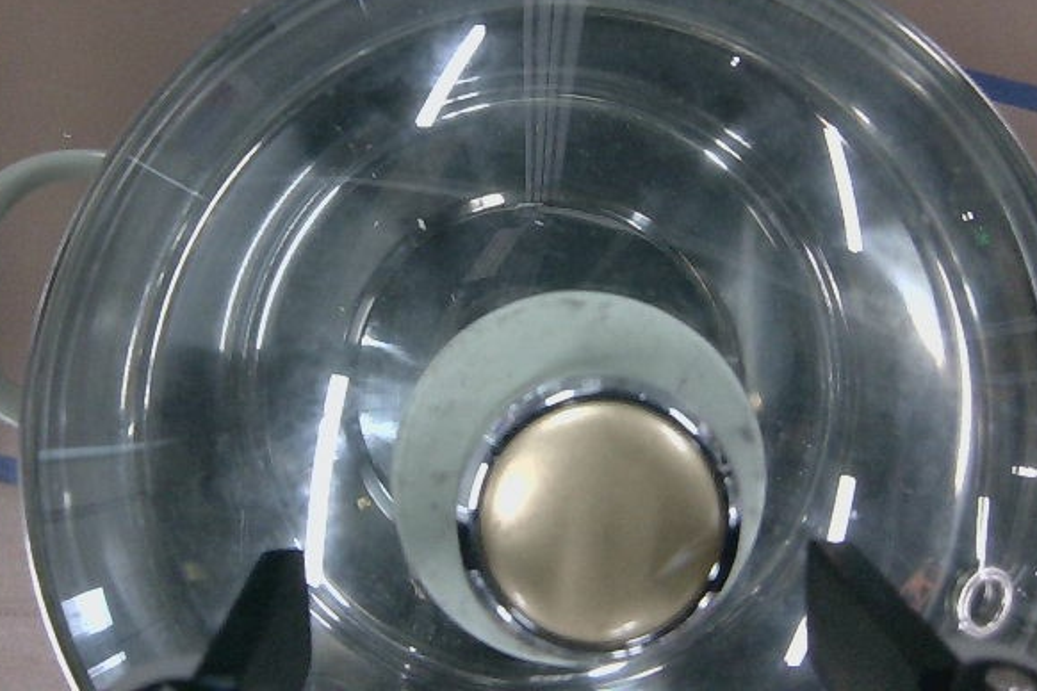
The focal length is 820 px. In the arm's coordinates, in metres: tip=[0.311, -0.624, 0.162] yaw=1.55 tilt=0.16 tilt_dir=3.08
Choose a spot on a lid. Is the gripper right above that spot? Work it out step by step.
Lid: pixel (576, 45)
Spot straight below the gripper: (553, 567)
Offset right in the image ≈ 0.012 m
Offset up in the image ≈ 0.117 m
Image right, in the arm's axes = (cos(yaw), sin(yaw)) = (cos(1.55), sin(1.55)) = (0.021, 1.000)
Image up, in the arm's axes = (-sin(yaw), cos(yaw)) = (-1.000, 0.021)
Move = offset right × image right + offset up × image up = 0.012 × (0.021, 1.000) + 0.117 × (-1.000, 0.021) = (-0.117, 0.014) m
Goal = tip + move = (0.311, -0.624) + (-0.117, 0.014) = (0.194, -0.610) m
Distance to move = √((-0.117)² + 0.014²) = 0.118 m
Lined up (within 0.02 m)? 0.118 ≥ 0.02, so no
